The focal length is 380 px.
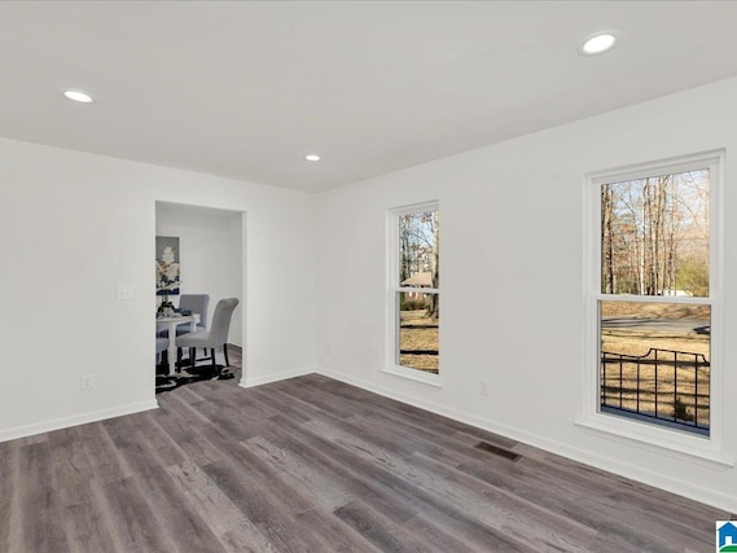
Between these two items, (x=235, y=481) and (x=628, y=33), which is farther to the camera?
(x=235, y=481)

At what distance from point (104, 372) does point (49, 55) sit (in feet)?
9.13

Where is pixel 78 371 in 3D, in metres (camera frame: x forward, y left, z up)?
(3.52, 2.61, -0.85)

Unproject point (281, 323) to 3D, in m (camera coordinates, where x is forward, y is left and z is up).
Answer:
(4.90, 1.11, -0.60)

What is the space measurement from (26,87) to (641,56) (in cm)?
340

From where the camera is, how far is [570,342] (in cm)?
268

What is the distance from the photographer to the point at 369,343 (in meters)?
4.41

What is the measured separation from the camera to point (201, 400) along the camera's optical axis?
4.06 m

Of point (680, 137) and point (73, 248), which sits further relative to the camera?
point (73, 248)

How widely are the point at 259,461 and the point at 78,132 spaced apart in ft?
9.37

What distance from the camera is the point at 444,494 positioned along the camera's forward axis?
2278 millimetres

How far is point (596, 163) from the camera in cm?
254

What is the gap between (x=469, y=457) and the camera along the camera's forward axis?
2706mm

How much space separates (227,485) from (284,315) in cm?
263

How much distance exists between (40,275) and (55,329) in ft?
1.58

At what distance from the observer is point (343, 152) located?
3413 mm

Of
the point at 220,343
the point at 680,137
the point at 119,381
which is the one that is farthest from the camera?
the point at 220,343

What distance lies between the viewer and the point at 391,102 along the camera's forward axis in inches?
95.2

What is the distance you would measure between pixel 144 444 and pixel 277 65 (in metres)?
2.94

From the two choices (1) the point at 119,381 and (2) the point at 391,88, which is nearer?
(2) the point at 391,88

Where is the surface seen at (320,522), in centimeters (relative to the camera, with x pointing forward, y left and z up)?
(205, 26, -133)

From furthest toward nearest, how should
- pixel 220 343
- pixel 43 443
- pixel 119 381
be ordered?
pixel 220 343
pixel 119 381
pixel 43 443

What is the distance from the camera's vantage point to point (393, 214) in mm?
4218
